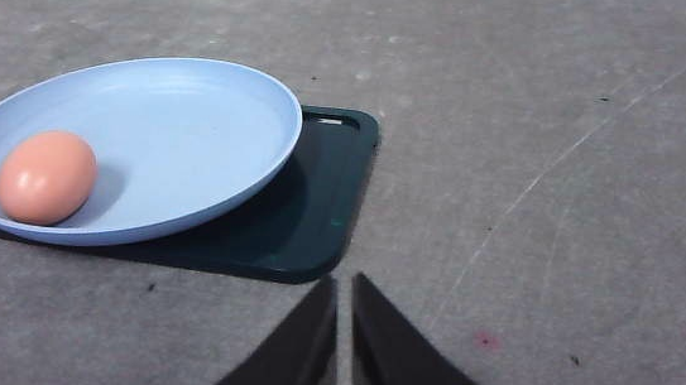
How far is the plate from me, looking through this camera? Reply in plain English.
Looking through the camera, the plate is about 14.9in away.
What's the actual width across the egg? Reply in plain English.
Side to side, the width of the egg is about 2.1in.
